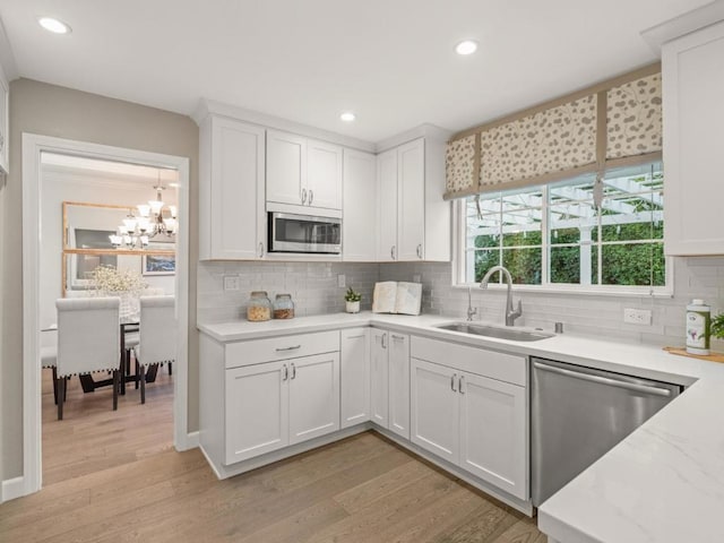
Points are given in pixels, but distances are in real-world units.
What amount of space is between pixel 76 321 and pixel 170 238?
255 cm

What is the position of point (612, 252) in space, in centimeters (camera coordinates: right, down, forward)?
(155, -12, 246)

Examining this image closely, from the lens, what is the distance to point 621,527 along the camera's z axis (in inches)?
24.4

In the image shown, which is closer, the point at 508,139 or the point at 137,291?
the point at 508,139

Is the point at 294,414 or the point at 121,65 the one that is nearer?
the point at 121,65

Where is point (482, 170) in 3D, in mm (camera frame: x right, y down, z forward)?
(900, -757, 2975)

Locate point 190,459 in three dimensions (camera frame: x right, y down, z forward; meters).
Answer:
(-1.17, 1.28, 2.71)

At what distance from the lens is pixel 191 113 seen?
2805mm

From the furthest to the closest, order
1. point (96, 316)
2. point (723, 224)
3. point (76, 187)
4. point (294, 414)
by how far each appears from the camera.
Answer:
1. point (76, 187)
2. point (96, 316)
3. point (294, 414)
4. point (723, 224)

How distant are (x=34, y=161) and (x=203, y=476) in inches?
84.6

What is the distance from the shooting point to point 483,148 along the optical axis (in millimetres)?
2969

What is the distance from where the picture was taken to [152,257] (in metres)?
5.67

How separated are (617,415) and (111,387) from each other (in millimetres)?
4607

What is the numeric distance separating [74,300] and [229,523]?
256cm

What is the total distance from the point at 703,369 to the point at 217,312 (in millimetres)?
2828

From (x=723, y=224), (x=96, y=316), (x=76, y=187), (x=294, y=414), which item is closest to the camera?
(x=723, y=224)

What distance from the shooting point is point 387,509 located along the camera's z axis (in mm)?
2152

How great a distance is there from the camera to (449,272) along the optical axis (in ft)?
10.9

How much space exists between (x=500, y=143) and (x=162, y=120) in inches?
93.7

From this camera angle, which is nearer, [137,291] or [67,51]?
[67,51]

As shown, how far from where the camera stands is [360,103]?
266 cm

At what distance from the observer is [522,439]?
2.08 m

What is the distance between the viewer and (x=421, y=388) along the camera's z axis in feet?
8.76
